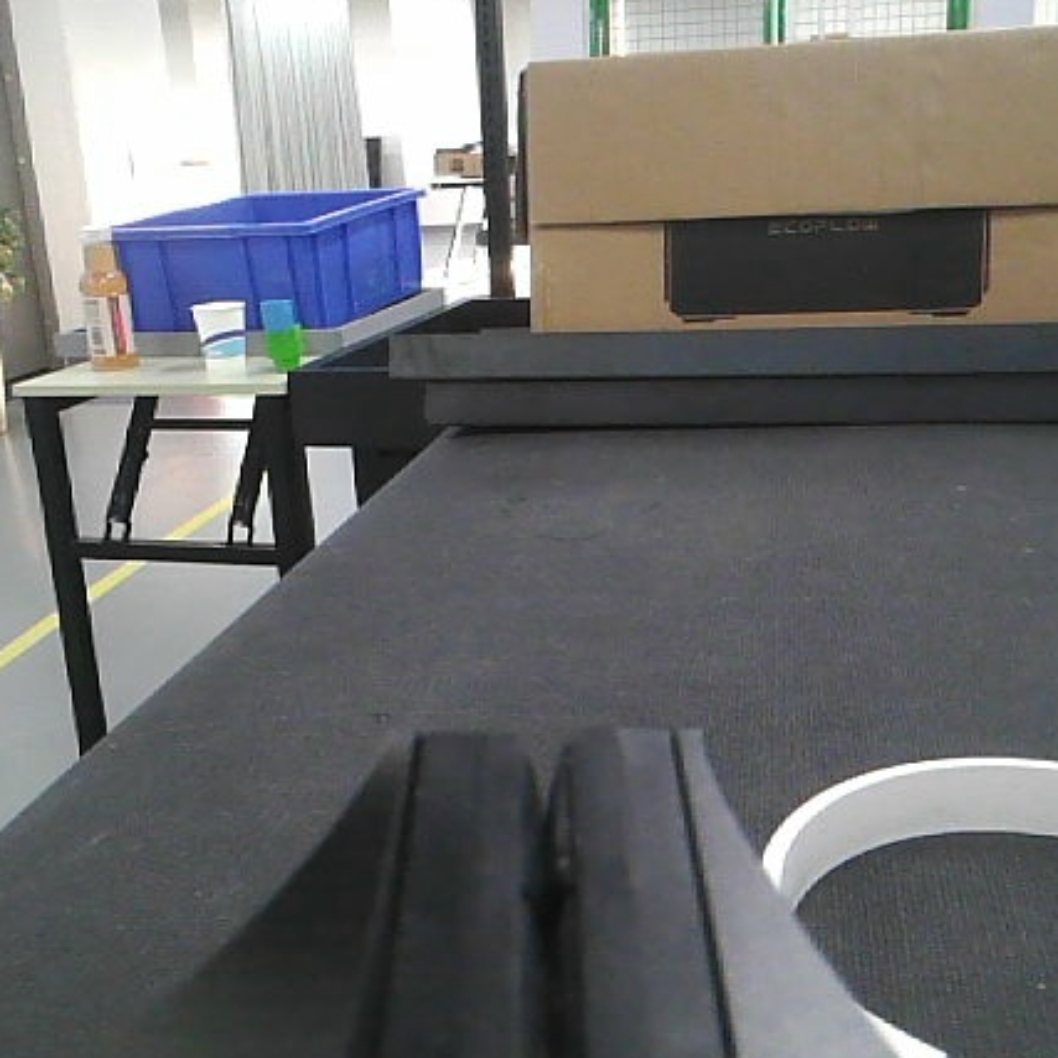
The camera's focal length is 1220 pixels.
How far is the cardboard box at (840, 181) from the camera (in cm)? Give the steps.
Actual span ≈ 22.2 cm
Opposite edges: (837, 40), (844, 322)
Span in pixels = √((844 − 837)² + (322 − 40)²) = 282 px
Depth = focal length × actual span / span in pixels = 1220 × 22.2 / 282 = 96.0 cm
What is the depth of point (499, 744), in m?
0.106
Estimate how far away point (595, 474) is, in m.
0.903
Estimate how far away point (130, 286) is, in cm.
175.7
